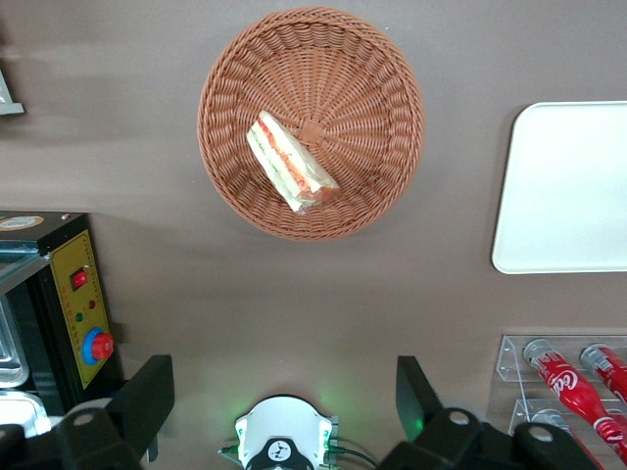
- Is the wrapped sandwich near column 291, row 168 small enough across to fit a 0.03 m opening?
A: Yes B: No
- B
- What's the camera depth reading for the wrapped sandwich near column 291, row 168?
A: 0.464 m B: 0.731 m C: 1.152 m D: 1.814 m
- A
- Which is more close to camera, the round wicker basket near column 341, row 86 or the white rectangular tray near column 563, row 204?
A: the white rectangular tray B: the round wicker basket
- B
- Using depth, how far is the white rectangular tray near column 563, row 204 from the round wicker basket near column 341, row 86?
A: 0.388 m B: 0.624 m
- A
